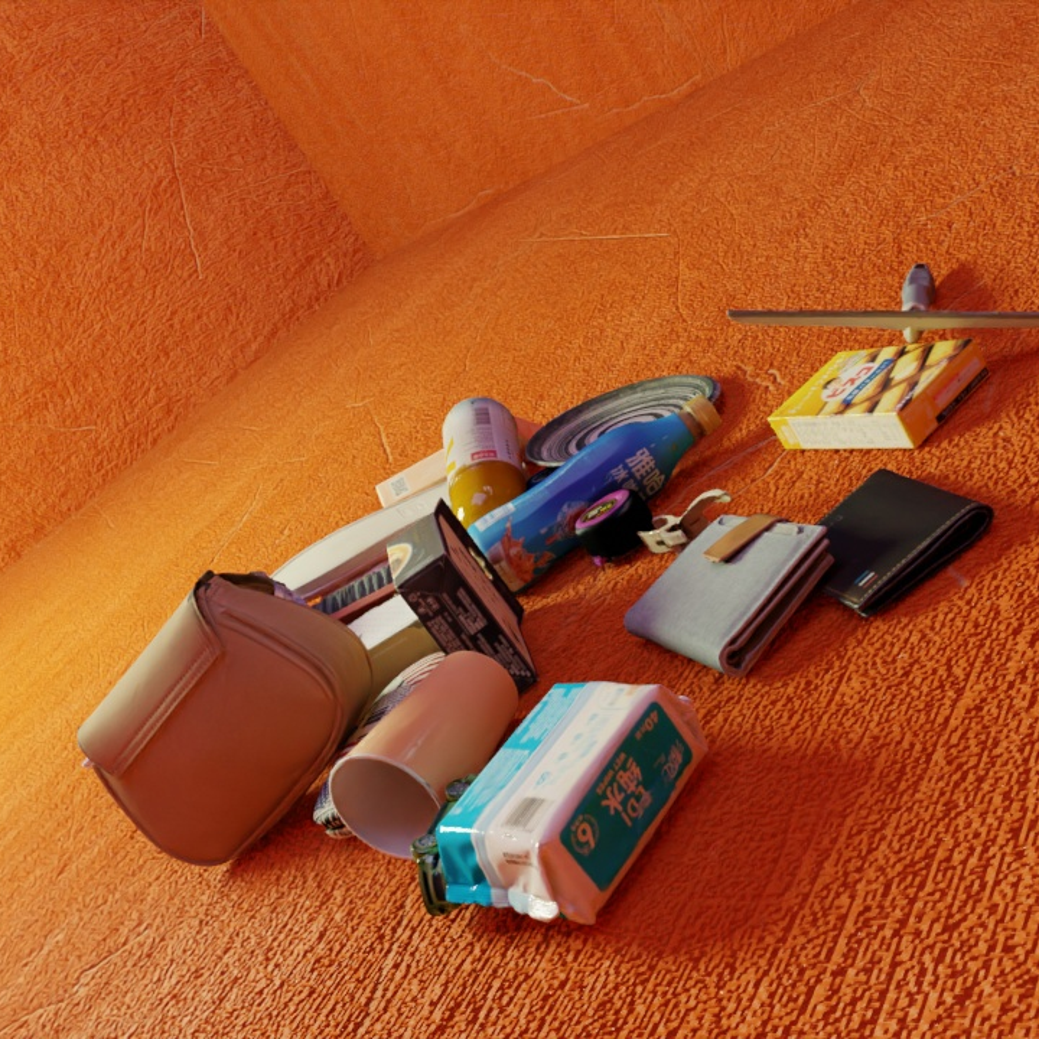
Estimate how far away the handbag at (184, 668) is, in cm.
107.4
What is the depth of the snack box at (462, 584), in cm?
92.2
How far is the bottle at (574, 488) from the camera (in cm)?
103.8
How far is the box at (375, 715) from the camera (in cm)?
88.6
